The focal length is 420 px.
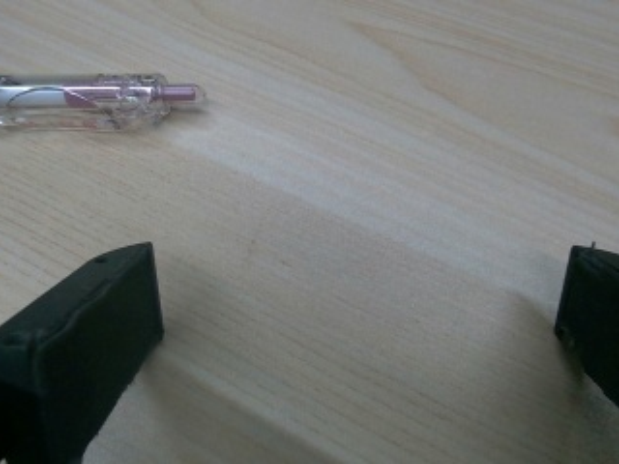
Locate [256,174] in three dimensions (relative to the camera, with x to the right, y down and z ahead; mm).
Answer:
(-15, -16, 117)

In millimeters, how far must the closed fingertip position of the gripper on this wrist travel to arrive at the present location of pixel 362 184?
20

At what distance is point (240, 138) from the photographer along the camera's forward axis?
0.403 ft

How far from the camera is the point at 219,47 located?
14.0cm

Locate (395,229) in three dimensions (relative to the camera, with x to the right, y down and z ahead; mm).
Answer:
(22, -1, 108)

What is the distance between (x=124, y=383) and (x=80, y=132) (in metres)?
0.084

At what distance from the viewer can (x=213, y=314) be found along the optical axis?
100mm

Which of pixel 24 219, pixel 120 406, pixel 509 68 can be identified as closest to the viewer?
pixel 120 406

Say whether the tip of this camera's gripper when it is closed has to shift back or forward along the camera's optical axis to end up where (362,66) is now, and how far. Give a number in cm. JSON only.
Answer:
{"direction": "forward", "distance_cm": 2.3}

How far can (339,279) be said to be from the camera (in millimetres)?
103

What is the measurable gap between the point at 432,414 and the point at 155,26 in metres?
0.147

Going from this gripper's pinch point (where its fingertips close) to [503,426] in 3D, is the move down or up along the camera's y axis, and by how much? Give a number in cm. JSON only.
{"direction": "down", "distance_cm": 3.5}

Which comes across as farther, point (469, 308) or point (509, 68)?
point (509, 68)

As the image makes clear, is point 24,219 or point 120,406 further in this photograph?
point 24,219

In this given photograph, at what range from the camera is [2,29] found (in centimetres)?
14.7

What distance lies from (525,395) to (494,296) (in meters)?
0.023

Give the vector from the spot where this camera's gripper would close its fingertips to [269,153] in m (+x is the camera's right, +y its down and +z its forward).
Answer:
(-0.023, -0.029, 0.008)

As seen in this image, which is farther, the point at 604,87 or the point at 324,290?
the point at 604,87

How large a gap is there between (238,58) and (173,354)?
9.4 centimetres

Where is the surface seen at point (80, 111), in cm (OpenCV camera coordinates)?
(-6.5, -3.5, 12.1)

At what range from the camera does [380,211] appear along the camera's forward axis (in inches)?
4.37

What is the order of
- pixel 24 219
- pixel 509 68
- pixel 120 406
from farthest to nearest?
pixel 509 68 > pixel 24 219 > pixel 120 406

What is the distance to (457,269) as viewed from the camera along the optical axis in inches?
4.07

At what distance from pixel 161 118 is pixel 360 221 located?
67 mm

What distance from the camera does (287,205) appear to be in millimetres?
112

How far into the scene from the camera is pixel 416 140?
12.1 cm
